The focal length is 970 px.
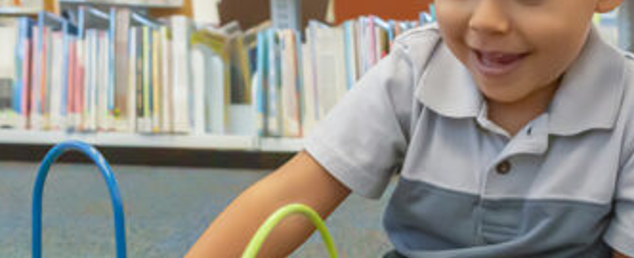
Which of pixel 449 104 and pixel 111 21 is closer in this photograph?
pixel 449 104

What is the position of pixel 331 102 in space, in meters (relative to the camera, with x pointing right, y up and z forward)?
(0.03, 0.06, 2.29)

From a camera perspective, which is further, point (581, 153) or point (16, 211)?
point (16, 211)

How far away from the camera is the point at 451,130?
0.74 meters

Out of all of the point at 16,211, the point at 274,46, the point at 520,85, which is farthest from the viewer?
the point at 274,46

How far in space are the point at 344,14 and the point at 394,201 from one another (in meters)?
2.53

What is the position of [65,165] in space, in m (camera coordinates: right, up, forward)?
(-0.62, -0.09, 2.38)

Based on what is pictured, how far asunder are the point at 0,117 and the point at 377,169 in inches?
72.6

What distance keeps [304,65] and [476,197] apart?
5.17 feet

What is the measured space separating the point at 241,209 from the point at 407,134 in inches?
5.8

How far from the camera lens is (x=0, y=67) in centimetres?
237

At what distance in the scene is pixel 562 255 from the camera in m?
0.72

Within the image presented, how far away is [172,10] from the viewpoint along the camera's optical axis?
361 cm

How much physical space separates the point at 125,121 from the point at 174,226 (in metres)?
0.76

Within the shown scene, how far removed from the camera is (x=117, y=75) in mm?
2332

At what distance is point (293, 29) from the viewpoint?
2.35m

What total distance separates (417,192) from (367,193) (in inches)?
1.5

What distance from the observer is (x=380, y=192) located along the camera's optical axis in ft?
2.49

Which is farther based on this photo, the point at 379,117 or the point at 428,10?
the point at 428,10

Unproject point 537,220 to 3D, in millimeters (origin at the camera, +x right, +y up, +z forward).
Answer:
(159, -66, 708)

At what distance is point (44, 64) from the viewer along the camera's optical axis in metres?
2.35

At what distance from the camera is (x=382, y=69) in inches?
30.1

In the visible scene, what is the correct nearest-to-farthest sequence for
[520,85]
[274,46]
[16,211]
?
[520,85], [16,211], [274,46]
